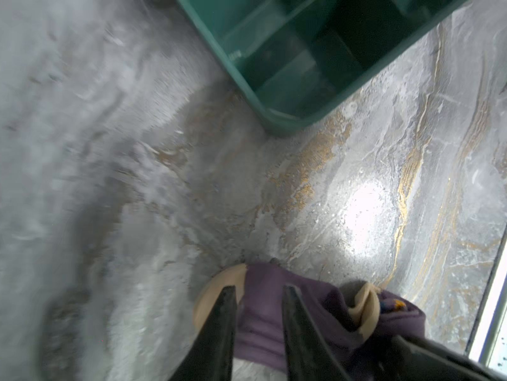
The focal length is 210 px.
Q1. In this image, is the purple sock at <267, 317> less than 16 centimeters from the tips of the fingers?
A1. yes

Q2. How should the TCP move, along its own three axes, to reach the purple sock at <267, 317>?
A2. 0.8 centimeters right, 11.0 centimeters down, 6.4 centimeters forward

